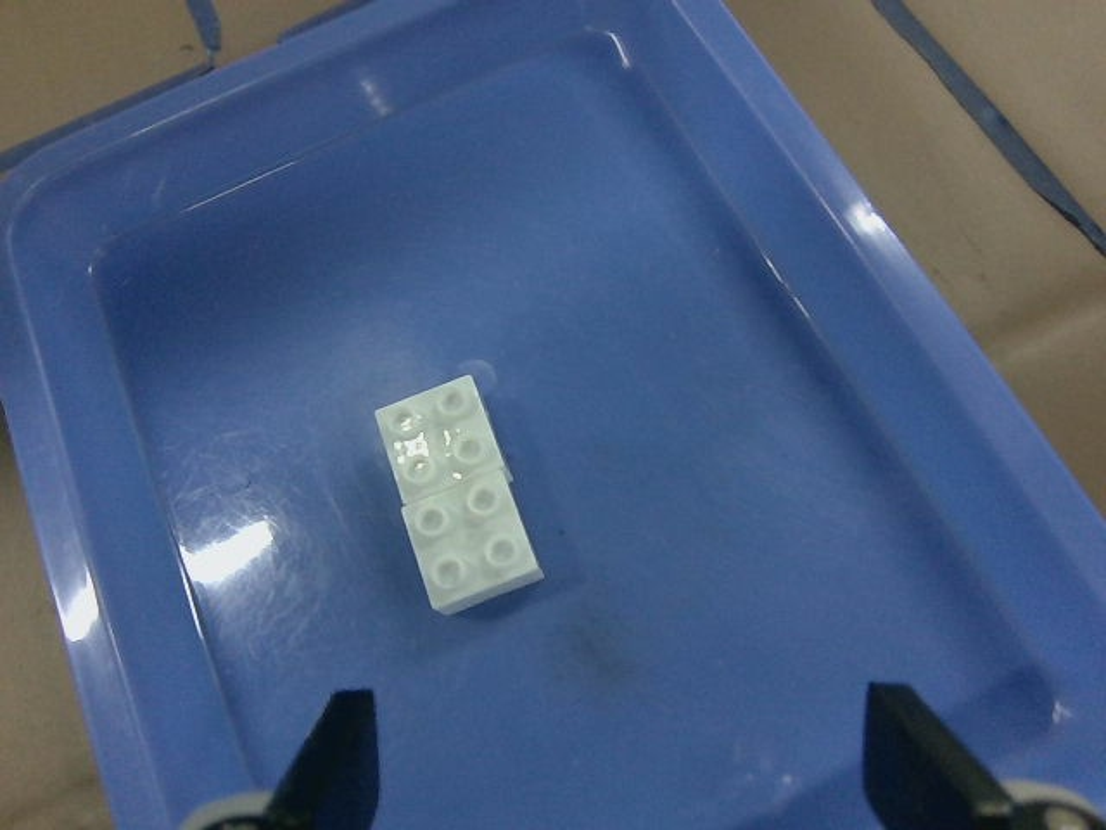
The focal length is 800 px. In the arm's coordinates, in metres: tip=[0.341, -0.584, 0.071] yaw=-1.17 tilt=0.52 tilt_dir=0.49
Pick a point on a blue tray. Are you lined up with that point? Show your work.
Blue tray: at (788, 493)
Going straight down, the gripper lands at: (615, 722)
Gap right in the picture ≈ 0.057 m
Gap up in the picture ≈ 0.065 m
Picture right, in the arm's axes = (cos(yaw), sin(yaw)) = (cos(-1.17), sin(-1.17)) = (0.390, -0.921)
Picture up, in the arm's axes = (-sin(yaw), cos(yaw)) = (0.921, 0.390)
Move = gap right × picture right + gap up × picture up = 0.057 × (0.390, -0.921) + 0.065 × (0.921, 0.390) = (0.082, -0.027) m
Goal = tip + move = (0.341, -0.584) + (0.082, -0.027) = (0.423, -0.611) m
Length of the move = √(0.082² + (-0.027)²) = 0.086 m
Lined up (within 0.02 m)? 0.086 ≥ 0.02, so no
